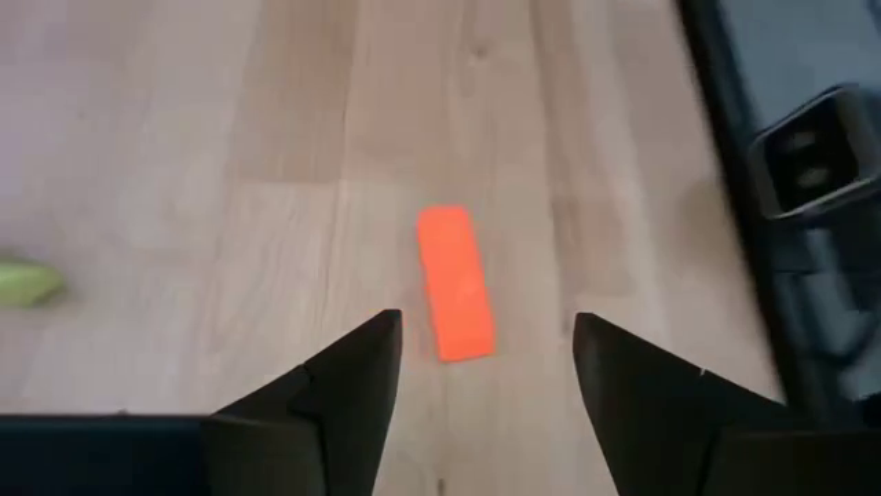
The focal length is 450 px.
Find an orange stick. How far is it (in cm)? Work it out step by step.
Position in the image: (457, 281)
Opposite edges: (441, 206), (468, 358)
Apparent size = √((468 - 441)² + (358 - 206)²) = 154 px
Real size ≈ 6.3 cm
Depth = focal length · real size / apparent size = 450 · 6.3 / 154 = 18.4 cm
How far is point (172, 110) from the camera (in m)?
0.190
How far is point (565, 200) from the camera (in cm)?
20.4
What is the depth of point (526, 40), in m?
0.239
